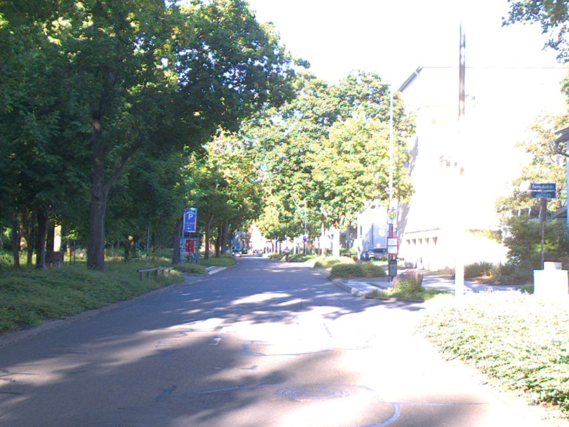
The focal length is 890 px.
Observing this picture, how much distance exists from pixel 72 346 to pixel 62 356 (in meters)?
1.32

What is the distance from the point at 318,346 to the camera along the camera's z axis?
46.0 feet

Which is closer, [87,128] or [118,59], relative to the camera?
[118,59]

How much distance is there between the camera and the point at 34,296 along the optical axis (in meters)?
20.6

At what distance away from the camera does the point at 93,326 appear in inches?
714

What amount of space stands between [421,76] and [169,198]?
37.1 metres

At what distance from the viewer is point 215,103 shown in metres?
30.4

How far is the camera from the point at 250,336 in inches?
616

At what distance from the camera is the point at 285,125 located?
221 ft

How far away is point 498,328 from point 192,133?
20.9m

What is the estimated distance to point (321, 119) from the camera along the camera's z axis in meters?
72.0

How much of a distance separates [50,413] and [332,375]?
3.57m

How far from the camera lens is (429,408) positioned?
8.54 metres

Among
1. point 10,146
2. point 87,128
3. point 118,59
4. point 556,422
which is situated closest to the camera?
point 556,422

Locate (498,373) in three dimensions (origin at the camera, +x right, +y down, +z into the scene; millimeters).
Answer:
(2448, 1739, 10108)

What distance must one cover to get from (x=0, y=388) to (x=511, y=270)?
91.9 feet

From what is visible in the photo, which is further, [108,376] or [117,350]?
[117,350]

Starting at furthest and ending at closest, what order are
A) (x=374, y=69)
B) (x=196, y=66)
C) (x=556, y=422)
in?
(x=374, y=69) → (x=196, y=66) → (x=556, y=422)

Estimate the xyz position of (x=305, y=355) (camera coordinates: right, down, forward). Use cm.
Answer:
(30, 195, 1282)

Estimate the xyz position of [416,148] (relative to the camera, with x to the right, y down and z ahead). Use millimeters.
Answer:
(10803, -5044, 73316)

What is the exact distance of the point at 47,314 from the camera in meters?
19.2

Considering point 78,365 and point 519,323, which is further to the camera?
point 78,365

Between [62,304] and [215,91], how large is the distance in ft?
30.2
